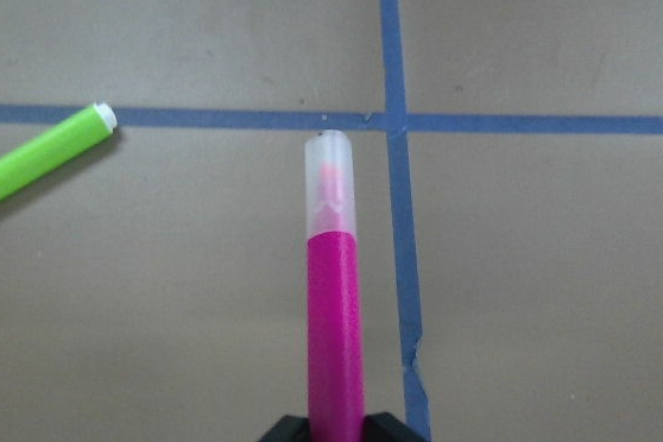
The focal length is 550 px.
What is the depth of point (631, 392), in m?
0.231
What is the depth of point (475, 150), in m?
0.265
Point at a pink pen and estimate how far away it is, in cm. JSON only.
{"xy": [334, 340], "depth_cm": 15.1}
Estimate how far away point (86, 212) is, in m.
0.249
